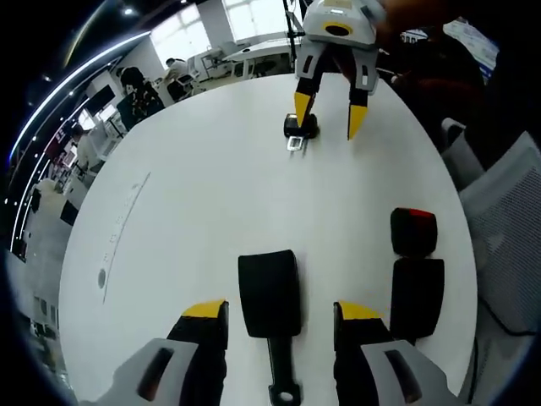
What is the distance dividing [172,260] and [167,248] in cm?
2.1

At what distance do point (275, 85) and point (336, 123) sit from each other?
0.895 feet

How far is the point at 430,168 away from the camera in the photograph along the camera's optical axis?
0.630 ft

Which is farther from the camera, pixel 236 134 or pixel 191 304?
pixel 236 134

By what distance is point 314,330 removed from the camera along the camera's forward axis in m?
0.134

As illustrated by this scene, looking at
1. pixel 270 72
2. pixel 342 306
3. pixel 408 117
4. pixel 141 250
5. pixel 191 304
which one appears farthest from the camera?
pixel 270 72

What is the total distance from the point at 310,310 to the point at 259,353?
0.065m

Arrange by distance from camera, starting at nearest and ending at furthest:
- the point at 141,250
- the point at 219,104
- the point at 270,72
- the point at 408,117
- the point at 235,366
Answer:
the point at 235,366, the point at 141,250, the point at 408,117, the point at 219,104, the point at 270,72

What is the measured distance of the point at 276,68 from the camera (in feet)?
5.740

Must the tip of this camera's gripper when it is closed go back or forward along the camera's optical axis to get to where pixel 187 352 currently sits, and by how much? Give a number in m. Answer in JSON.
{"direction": "back", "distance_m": 0.066}

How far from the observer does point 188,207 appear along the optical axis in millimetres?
227

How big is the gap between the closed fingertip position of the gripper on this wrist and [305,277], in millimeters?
48

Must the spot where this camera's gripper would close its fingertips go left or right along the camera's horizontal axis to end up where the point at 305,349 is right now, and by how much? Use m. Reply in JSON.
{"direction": "right", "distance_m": 0.019}

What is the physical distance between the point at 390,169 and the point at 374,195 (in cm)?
5.6

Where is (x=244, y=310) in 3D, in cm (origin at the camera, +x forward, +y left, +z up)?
(12.7, 2.9, -7.6)

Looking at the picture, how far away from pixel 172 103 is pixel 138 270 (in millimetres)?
3892

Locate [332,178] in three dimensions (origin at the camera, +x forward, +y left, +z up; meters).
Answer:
(0.209, -0.063, 0.046)

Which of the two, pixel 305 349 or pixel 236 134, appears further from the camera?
pixel 236 134

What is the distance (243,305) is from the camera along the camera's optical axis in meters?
0.129

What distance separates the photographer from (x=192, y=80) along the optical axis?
2.598 metres

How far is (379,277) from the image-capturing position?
0.475 feet

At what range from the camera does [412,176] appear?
0.191 metres

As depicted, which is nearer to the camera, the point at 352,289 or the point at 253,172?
the point at 352,289

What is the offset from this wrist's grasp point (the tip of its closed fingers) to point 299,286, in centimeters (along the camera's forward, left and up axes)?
(4.0, -1.4, -0.6)

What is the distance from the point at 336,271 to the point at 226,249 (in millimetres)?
117

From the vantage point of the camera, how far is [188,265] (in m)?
0.185

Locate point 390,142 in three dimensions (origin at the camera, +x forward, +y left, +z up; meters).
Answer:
(0.227, -0.172, 0.115)
